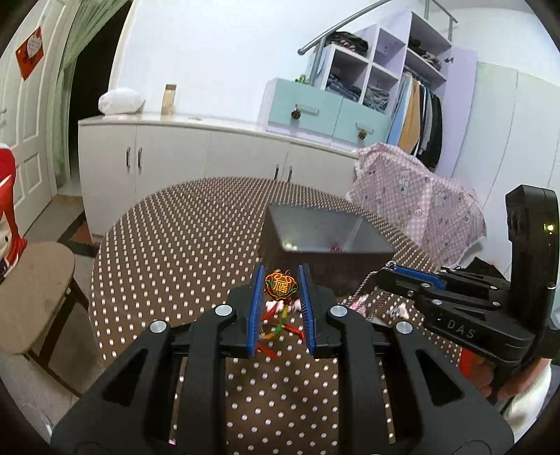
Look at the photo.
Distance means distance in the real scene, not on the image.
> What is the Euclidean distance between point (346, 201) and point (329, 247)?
about 37.2 centimeters
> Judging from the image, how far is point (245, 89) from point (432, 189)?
about 120.8 centimeters
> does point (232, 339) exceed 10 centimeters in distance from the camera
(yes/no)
no
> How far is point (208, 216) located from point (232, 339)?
about 28.3 centimeters
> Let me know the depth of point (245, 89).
about 121.4 centimeters
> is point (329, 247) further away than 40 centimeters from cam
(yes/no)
no
